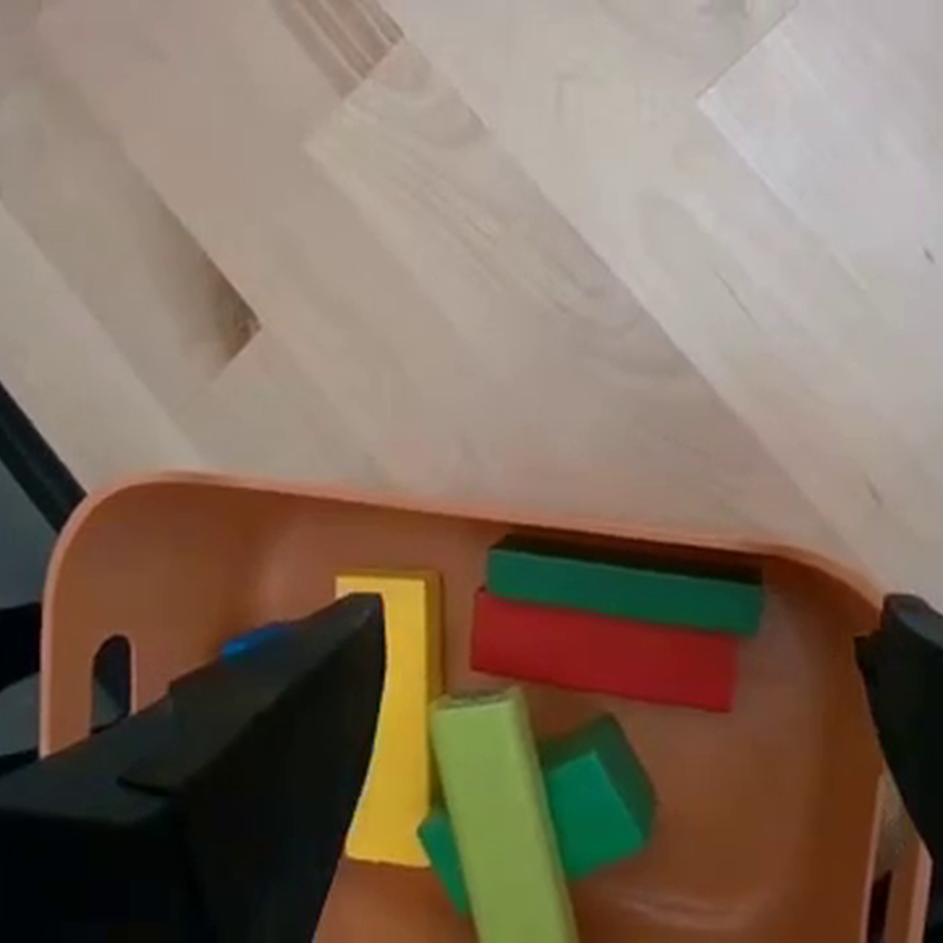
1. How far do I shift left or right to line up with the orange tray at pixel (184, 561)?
11.6 cm left
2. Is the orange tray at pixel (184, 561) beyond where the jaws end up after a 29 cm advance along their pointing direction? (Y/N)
N
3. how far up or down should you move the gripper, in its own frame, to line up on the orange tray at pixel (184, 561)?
5.1 cm down
